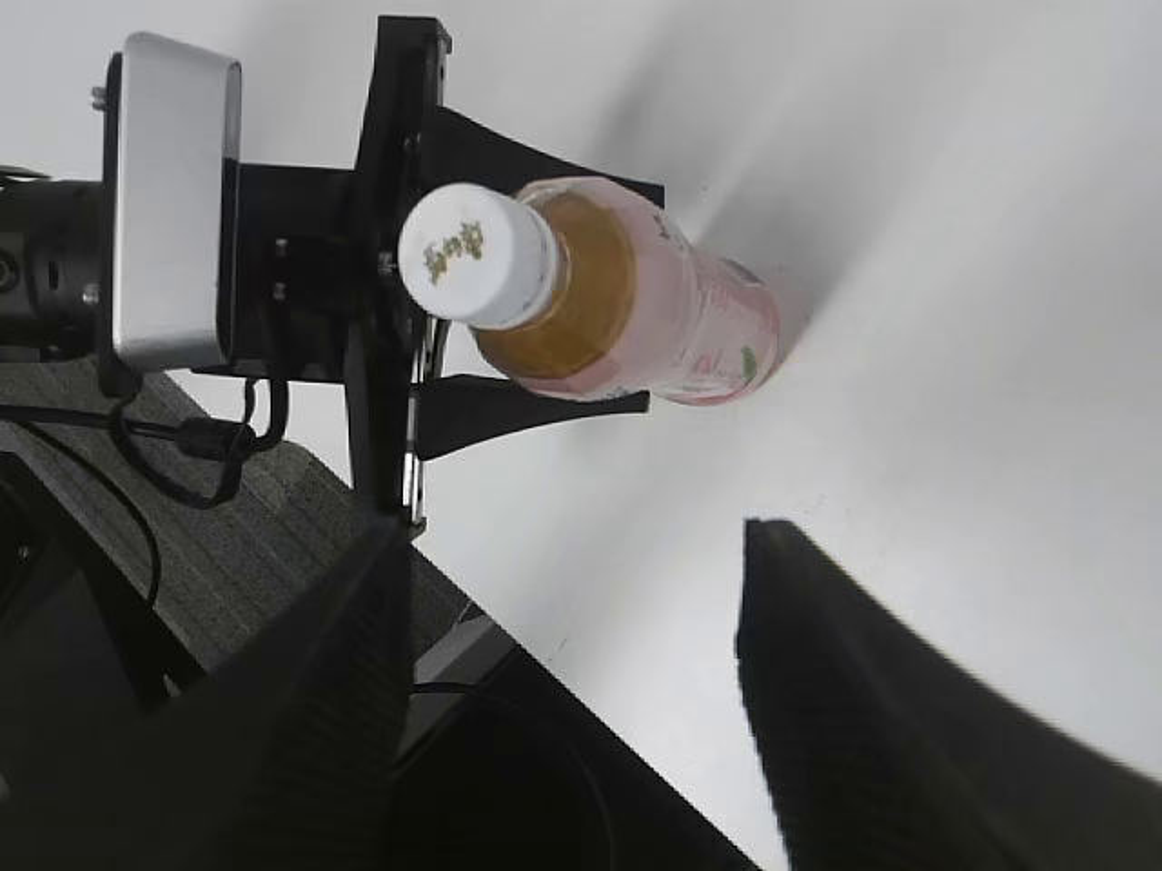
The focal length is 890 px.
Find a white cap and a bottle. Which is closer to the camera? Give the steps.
White cap: at (478, 253), depth: about 20.8 cm
Bottle: at (587, 298), depth: about 23.9 cm
Compare the depths: 20.8 < 23.9
Closer: white cap
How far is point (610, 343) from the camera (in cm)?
24.7
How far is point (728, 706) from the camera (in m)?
0.383
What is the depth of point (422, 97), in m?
0.284
